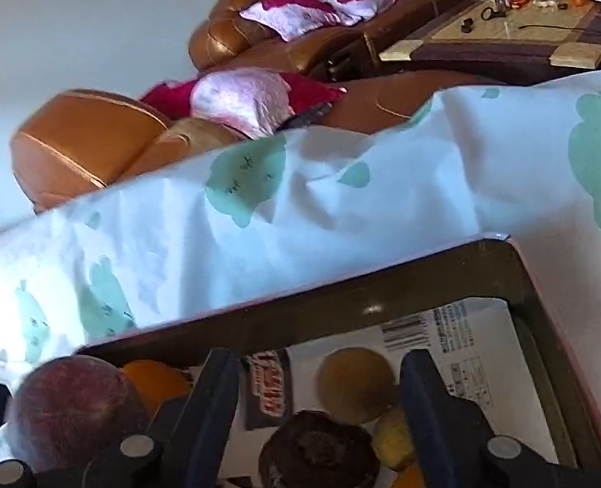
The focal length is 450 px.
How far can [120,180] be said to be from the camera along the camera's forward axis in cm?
105.9

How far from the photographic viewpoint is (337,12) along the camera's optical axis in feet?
7.22

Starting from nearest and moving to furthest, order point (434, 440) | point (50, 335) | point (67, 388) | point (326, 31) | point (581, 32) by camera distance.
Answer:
point (434, 440)
point (67, 388)
point (50, 335)
point (581, 32)
point (326, 31)

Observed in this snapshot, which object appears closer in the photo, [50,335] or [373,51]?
[50,335]

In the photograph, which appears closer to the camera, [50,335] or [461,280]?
[461,280]

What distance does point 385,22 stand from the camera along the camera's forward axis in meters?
2.11

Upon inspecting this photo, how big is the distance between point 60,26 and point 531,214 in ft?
8.28

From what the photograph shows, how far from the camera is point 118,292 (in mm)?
253

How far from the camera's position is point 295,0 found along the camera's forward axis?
2.18 m

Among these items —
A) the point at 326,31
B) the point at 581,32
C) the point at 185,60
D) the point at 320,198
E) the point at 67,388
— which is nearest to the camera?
the point at 67,388

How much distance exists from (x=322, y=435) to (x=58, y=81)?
246.8 centimetres

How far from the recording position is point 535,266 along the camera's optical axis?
0.16 meters

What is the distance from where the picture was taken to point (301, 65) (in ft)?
6.00

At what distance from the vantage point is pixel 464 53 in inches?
49.35

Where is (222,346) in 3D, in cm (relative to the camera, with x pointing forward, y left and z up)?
(18.7, 3.4, -4.4)

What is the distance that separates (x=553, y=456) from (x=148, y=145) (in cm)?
115.3

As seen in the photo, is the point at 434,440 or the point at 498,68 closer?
the point at 434,440

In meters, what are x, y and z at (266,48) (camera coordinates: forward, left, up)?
(2.092, 0.173, 0.978)

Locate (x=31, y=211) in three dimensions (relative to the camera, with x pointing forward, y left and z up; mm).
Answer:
(2099, 1446, 172)

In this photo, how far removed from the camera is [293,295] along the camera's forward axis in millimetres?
165

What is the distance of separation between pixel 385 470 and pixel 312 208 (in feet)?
0.36

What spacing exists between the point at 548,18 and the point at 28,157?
72.51 inches

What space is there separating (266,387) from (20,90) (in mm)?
2392
